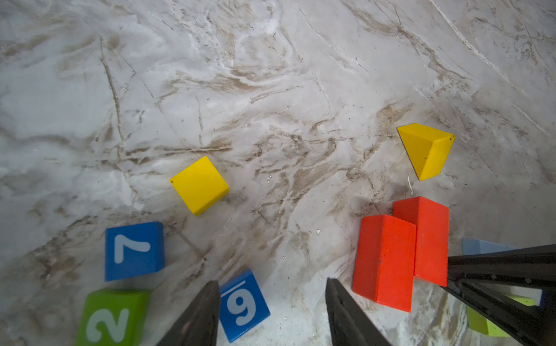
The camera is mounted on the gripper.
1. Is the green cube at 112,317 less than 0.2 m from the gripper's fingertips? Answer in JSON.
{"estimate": true}
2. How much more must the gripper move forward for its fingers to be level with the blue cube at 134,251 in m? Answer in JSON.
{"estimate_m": 0.032}
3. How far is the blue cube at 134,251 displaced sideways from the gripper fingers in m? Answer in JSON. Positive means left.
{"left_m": 0.088}
